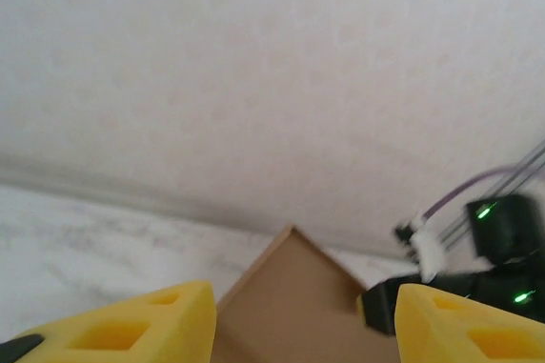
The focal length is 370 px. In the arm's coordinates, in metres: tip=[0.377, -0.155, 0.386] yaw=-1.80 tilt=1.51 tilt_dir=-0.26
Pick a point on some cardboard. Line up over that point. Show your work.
Cardboard: at (295, 352)
Going straight down, the gripper lands: below the picture
Error right in the picture ≈ 0.152 m
Error up in the picture ≈ 0.186 m
Picture right, in the arm's axes = (cos(yaw), sin(yaw)) = (cos(-1.80), sin(-1.80)) = (-0.227, -0.974)
Picture up, in the arm's axes = (-sin(yaw), cos(yaw)) = (0.974, -0.227)
Move = error right · picture right + error up · picture up = 0.152 · (-0.227, -0.974) + 0.186 · (0.974, -0.227) = (0.147, -0.190) m
Goal = tip + move = (0.377, -0.155) + (0.147, -0.190) = (0.524, -0.345) m
Length of the move = √(0.147² + (-0.190)²) = 0.240 m
Lined up already (within 0.02 m)? 0.240 ≥ 0.02, so no
